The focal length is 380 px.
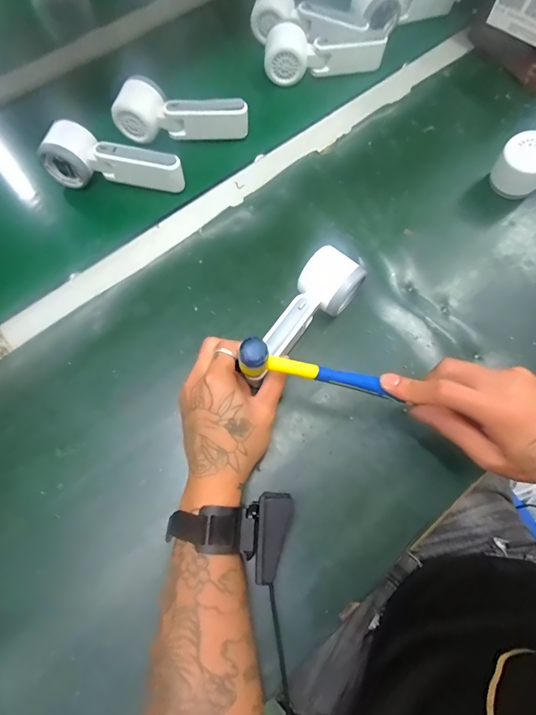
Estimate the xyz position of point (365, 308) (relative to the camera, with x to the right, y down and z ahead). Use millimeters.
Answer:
(108, -54, 423)

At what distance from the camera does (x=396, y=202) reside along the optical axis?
0.47 meters

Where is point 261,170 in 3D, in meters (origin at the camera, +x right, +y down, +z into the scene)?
(-0.008, -0.236, 0.484)

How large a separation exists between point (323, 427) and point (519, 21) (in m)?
0.57

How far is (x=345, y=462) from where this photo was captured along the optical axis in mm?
380

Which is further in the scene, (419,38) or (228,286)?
(419,38)

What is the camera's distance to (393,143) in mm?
503

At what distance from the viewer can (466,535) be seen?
47.3 centimetres

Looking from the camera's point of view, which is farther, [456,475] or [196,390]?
[456,475]

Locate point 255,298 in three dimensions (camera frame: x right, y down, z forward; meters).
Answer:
(-0.014, -0.066, 0.428)

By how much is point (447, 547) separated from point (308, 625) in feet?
0.73

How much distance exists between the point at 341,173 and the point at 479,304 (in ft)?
0.75

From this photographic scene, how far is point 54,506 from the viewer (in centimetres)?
35.3

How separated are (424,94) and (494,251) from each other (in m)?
0.25

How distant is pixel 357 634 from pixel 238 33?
3.103 feet

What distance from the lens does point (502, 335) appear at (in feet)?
1.38

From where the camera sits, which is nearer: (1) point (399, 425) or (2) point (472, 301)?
(1) point (399, 425)

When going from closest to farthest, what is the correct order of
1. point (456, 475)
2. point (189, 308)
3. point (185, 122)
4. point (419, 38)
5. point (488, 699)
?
point (488, 699), point (456, 475), point (189, 308), point (185, 122), point (419, 38)

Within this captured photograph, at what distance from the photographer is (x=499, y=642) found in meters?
0.29

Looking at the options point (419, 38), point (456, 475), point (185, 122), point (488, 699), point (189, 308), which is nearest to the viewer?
point (488, 699)

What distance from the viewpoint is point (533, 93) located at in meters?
0.53

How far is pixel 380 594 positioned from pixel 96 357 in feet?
1.36

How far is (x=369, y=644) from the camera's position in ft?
1.42
